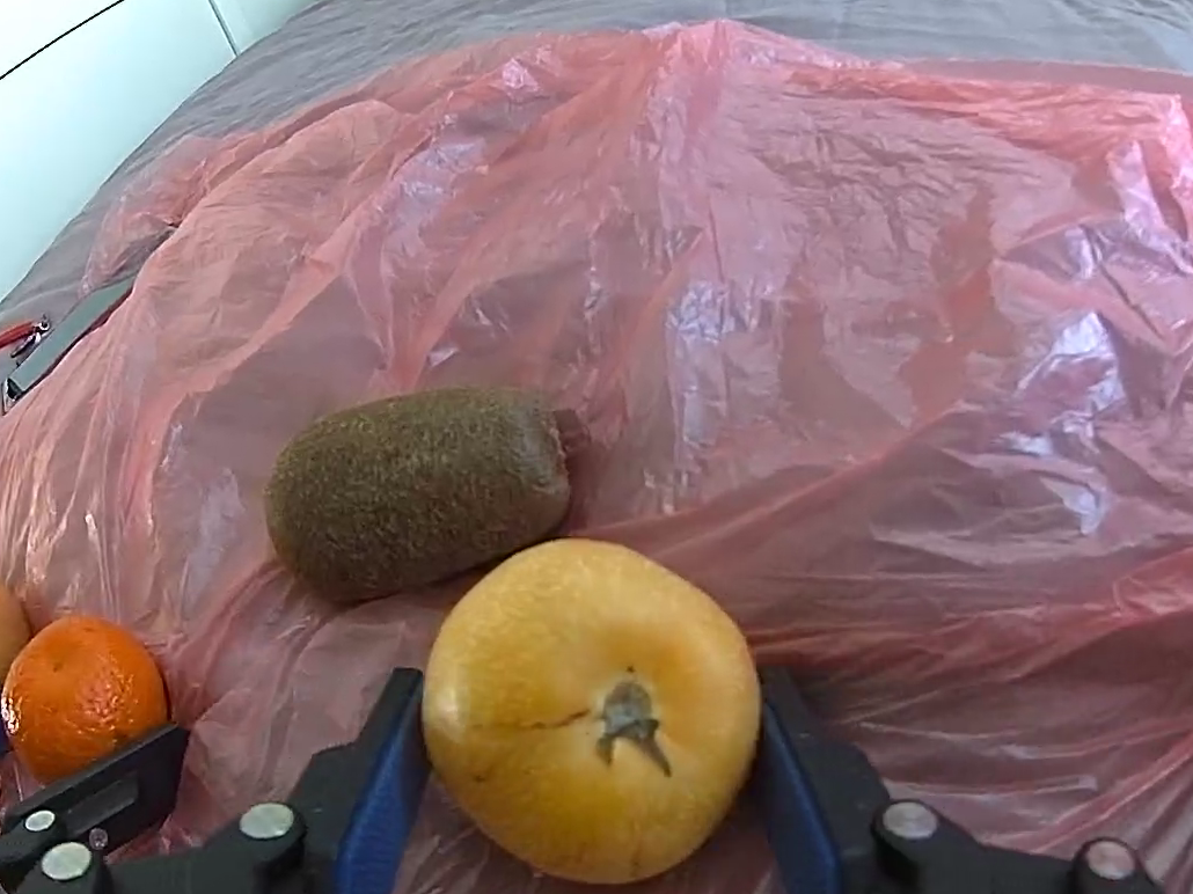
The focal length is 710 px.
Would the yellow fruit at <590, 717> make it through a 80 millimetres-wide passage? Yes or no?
Yes.
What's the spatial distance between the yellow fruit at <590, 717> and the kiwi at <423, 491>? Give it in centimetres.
6.5 centimetres.
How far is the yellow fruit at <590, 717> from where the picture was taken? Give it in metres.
0.091 metres.
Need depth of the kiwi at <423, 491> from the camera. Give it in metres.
0.138 metres.
